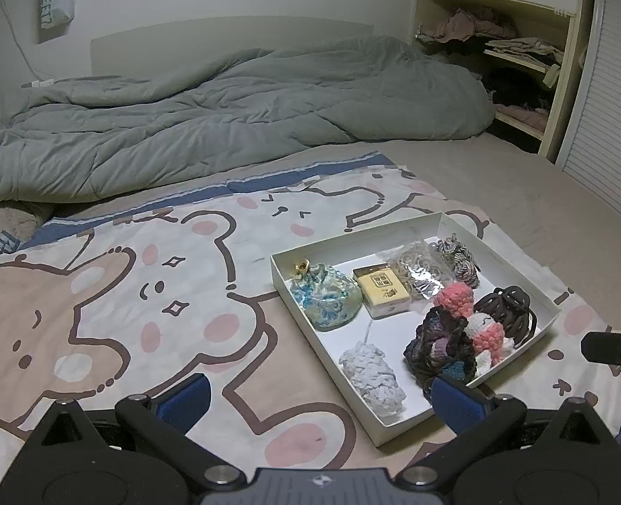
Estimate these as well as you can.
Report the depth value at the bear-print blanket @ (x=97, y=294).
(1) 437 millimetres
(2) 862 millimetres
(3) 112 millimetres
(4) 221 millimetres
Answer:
1
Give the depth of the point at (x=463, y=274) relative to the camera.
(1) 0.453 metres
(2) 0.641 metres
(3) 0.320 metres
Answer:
1
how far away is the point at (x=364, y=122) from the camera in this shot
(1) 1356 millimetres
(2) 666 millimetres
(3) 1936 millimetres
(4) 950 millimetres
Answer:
4
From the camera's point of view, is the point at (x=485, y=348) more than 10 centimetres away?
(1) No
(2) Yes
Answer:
2
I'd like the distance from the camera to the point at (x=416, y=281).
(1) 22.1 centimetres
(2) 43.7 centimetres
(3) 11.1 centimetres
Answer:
2
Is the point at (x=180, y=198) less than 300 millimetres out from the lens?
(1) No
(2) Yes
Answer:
1
